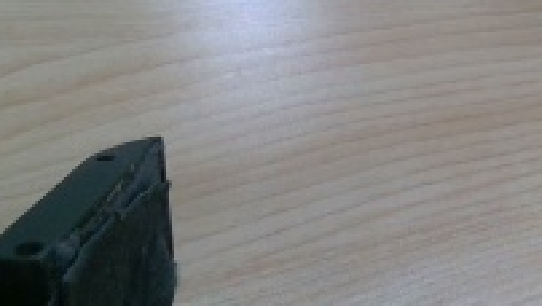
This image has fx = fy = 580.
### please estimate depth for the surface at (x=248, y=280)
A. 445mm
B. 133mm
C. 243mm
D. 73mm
B.

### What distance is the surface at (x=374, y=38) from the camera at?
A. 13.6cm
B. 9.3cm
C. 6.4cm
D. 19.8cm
D.

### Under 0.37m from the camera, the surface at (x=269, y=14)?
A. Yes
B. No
A.

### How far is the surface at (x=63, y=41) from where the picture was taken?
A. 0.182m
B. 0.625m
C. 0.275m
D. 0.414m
A.

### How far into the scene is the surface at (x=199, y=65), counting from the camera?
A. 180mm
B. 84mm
A.

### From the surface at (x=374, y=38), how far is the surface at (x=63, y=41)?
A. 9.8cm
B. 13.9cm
A.

